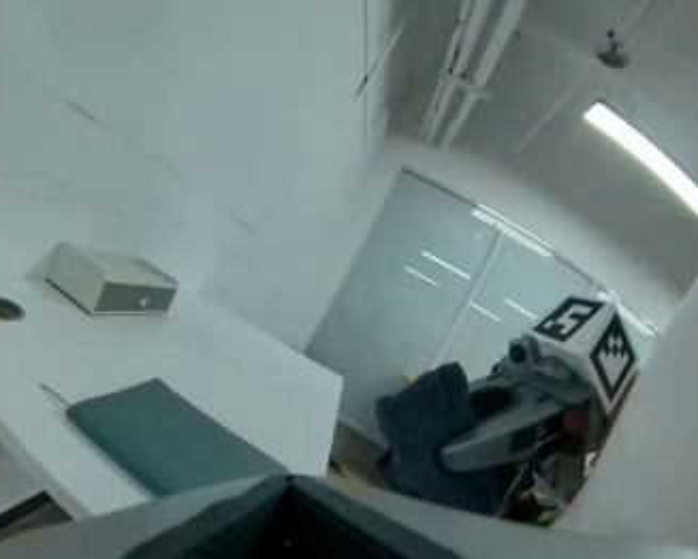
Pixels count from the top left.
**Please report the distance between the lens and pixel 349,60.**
It's about 1.28 m away.

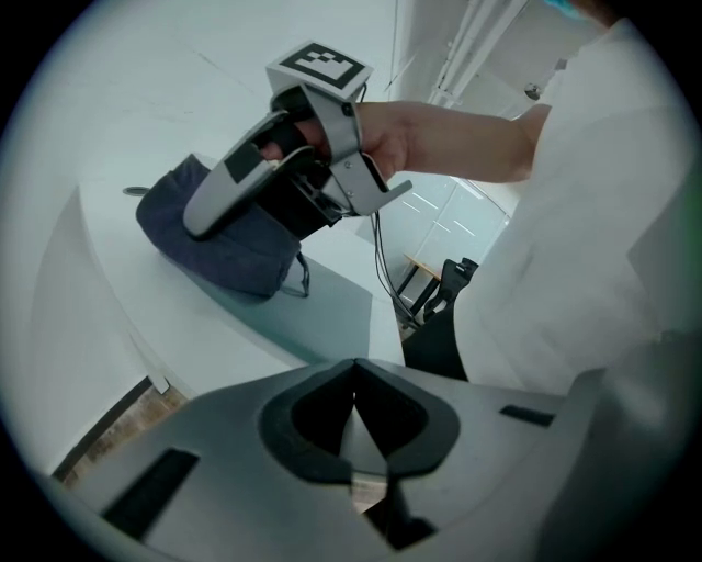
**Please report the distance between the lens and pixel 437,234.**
It's about 2.55 m away.

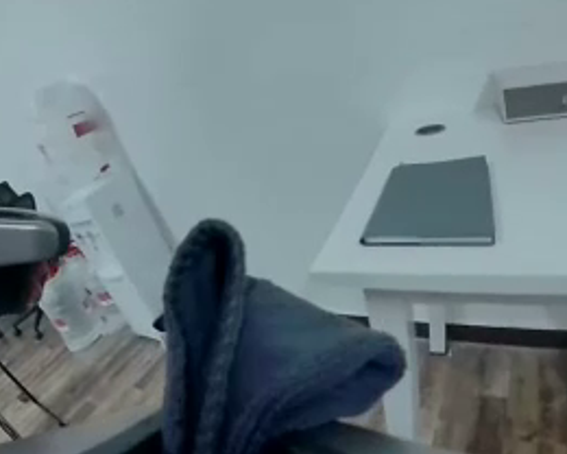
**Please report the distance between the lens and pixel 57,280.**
It's about 1.44 m away.

